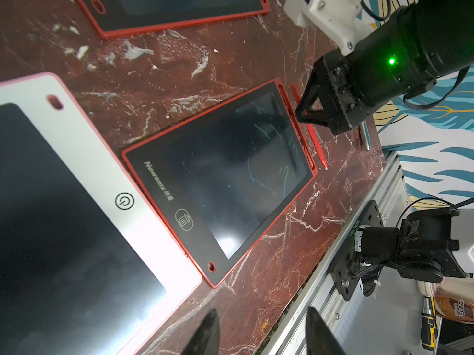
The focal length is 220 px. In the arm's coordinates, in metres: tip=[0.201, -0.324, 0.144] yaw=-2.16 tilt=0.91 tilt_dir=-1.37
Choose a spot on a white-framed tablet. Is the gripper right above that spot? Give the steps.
White-framed tablet: at (73, 272)
Where the gripper would land: (165, 271)
Error right in the image ≈ -0.060 m
Error up in the image ≈ 0.008 m
Image right, in the arm's axes = (cos(yaw), sin(yaw)) = (cos(-2.16), sin(-2.16)) = (-0.556, -0.831)
Image up, in the arm's axes = (-sin(yaw), cos(yaw)) = (0.831, -0.556)
Move = error right × image right + error up × image up = -0.060 × (-0.556, -0.831) + 0.008 × (0.831, -0.556) = (0.040, 0.045) m
Goal = tip + move = (0.201, -0.324) + (0.040, 0.045) = (0.241, -0.279) m
Distance to move = √(0.040² + 0.045²) = 0.060 m
Lined up (within 0.02 m)? 0.060 ≥ 0.02, so no
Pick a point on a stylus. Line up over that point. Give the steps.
Stylus: at (293, 86)
Where the gripper would land: (165, 271)
Error right in the image ≈ 0.172 m
Error up in the image ≈ 0.227 m
Image right, in the arm's axes = (cos(yaw), sin(yaw)) = (cos(-2.16), sin(-2.16)) = (-0.556, -0.831)
Image up, in the arm's axes = (-sin(yaw), cos(yaw)) = (0.831, -0.556)
Move = error right × image right + error up × image up = 0.172 × (-0.556, -0.831) + 0.227 × (0.831, -0.556) = (0.093, -0.269) m
Goal = tip + move = (0.201, -0.324) + (0.093, -0.269) = (0.294, -0.593) m
Distance to move = √(0.093² + (-0.269)²) = 0.285 m
Lined up before the move (within 0.02 m)? 0.285 ≥ 0.02, so no
